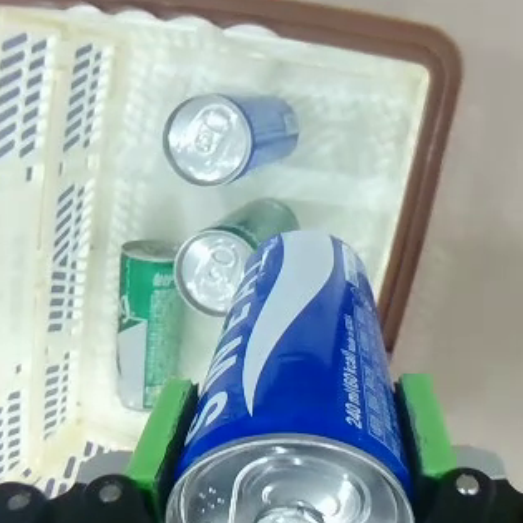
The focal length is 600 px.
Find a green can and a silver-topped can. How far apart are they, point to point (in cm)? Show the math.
Green can: at (150, 301), depth ≈ 44.3 cm
Silver-topped can: at (219, 136), depth ≈ 31.9 cm
Difference in the image plane ≈ 11.6 cm
Depth difference = 44.3 − 31.9 = 12.4 cm
Straight-line distance = √(difference in the image plane² + depth difference²) = √(11.6² + 12.4²) = 17.0 cm
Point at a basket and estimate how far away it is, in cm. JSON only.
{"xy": [62, 73], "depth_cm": 38.4}
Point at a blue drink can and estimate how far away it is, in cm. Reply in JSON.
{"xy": [289, 517], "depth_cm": 10.5}
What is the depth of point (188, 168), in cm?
32.8
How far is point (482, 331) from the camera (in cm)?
43.4
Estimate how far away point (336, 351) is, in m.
0.13
